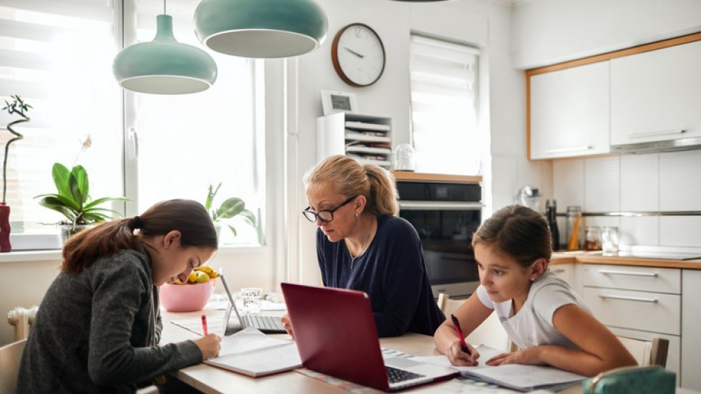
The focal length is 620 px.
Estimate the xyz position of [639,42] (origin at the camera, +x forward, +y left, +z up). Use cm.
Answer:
(381, -178, 95)

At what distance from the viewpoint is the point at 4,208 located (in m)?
2.51

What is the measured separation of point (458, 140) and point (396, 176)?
123 centimetres

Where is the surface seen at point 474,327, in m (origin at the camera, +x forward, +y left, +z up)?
(1.81, -0.36, -0.38)

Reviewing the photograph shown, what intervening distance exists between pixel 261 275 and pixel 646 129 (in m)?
2.49

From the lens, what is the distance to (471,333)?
1994 mm

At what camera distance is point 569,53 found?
162 inches

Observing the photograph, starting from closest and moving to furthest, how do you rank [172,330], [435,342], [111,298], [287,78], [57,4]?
[111,298] → [435,342] → [172,330] → [57,4] → [287,78]

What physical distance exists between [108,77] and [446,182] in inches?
73.1

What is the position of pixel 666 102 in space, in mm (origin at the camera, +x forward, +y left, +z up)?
(3695, -1889, 563)

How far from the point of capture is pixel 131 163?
9.71 ft

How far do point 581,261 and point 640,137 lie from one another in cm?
85

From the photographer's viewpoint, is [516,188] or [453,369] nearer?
[453,369]

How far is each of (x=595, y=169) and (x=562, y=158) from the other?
0.89 ft

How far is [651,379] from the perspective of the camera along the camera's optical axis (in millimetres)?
968

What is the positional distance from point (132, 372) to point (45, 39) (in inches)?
78.4

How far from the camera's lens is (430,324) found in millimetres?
1997

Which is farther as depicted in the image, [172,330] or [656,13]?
[656,13]

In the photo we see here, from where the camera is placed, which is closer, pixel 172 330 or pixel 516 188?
pixel 172 330

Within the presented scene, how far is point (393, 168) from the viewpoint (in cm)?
344

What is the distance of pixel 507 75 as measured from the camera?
443 centimetres

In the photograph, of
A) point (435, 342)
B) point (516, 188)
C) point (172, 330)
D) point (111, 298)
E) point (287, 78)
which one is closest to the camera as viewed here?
point (111, 298)

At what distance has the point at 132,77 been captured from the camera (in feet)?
6.71
